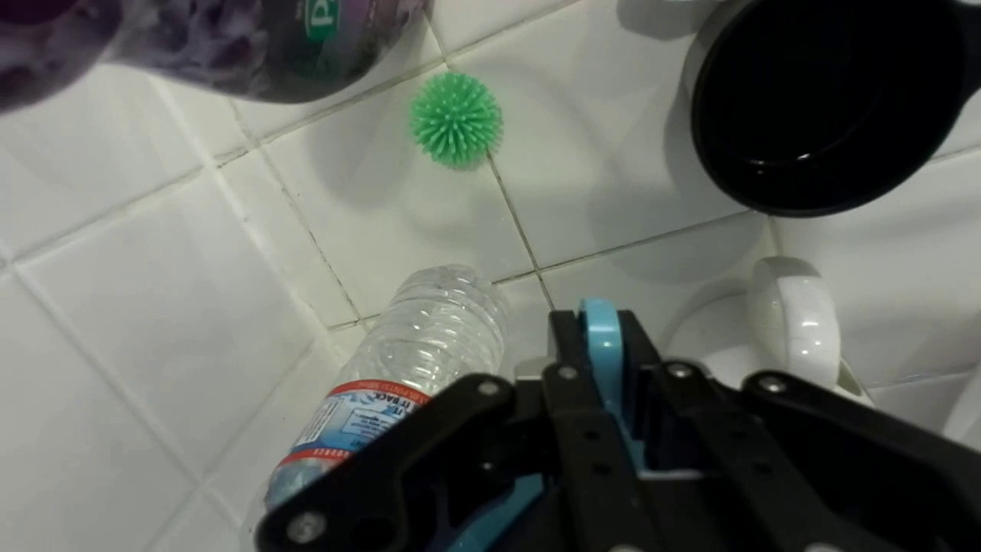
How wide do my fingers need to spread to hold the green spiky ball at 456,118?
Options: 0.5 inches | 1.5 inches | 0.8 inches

1.5 inches

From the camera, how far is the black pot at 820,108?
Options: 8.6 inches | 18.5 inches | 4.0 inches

8.6 inches

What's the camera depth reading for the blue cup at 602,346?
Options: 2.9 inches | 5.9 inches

5.9 inches

